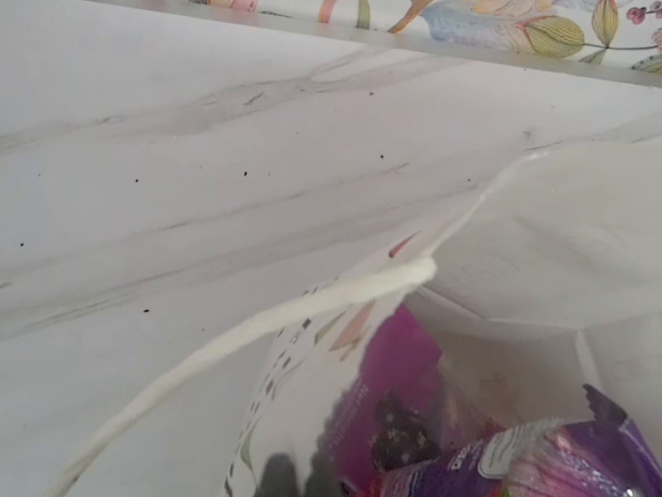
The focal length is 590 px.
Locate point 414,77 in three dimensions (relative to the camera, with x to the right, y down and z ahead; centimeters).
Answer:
(7.3, -14.3, 51.4)

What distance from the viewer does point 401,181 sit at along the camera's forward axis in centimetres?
46.2

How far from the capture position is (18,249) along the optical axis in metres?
0.39

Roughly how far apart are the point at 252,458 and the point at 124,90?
415 mm

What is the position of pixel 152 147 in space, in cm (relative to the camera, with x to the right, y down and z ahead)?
(-13.6, -7.3, 43.9)

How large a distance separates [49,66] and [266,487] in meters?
0.46

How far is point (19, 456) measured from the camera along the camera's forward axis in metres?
0.34

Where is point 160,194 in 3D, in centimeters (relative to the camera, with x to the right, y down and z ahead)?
(-12.4, -3.8, 42.3)

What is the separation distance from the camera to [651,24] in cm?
56.0

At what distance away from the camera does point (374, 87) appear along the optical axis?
0.50 meters

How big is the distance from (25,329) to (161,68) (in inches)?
8.63

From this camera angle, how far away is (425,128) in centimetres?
49.0

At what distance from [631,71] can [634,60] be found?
1.6cm

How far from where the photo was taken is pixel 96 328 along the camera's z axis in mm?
375

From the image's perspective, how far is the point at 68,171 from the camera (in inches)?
16.48

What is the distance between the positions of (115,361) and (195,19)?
0.29 metres

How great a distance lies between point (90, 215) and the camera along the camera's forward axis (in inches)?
16.02
